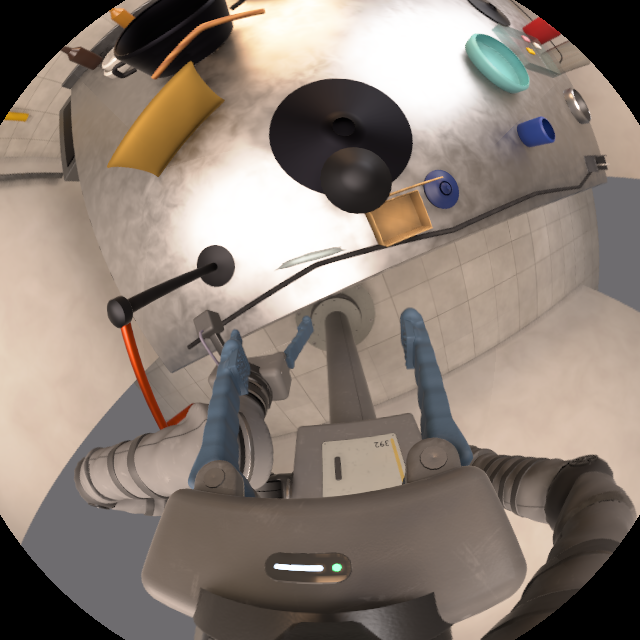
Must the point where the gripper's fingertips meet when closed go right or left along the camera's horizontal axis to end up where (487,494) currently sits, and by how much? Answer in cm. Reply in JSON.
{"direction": "right", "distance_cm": 4.0}

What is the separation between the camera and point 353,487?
0.366 meters

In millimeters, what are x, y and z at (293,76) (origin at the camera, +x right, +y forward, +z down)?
(-73, 358, -674)

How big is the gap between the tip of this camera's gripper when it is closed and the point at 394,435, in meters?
0.436

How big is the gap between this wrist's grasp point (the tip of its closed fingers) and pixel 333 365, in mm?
720

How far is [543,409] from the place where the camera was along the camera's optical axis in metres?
0.912

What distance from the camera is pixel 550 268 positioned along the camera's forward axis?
135.3 cm

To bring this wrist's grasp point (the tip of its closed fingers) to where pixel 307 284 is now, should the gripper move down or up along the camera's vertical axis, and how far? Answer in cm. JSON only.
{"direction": "up", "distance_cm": 11.2}

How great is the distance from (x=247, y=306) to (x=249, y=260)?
0.128 m

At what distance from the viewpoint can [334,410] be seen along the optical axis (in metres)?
0.659

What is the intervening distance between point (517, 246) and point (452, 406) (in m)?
1.436

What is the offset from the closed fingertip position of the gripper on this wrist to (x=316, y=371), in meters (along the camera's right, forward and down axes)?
(-0.028, 1.547, 0.383)

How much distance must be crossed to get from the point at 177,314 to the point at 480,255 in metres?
1.885

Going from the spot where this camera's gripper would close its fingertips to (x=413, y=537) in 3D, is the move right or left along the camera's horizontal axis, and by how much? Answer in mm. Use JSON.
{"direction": "right", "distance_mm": 19}

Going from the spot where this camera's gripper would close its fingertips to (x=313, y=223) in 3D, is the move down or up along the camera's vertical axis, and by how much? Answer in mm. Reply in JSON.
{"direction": "up", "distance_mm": 261}

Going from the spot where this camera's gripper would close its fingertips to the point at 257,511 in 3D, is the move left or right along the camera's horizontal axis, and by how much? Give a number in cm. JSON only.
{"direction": "left", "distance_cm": 1.7}

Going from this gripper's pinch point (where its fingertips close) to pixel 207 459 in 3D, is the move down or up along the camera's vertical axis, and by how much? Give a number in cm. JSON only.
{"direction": "down", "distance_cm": 4.1}

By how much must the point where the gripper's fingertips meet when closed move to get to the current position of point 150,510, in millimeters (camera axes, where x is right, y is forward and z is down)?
(-289, 29, 307)

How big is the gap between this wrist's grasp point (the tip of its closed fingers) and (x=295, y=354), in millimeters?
152

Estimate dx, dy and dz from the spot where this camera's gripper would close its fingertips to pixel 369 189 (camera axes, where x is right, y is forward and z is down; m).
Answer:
(0.075, 0.126, -0.218)
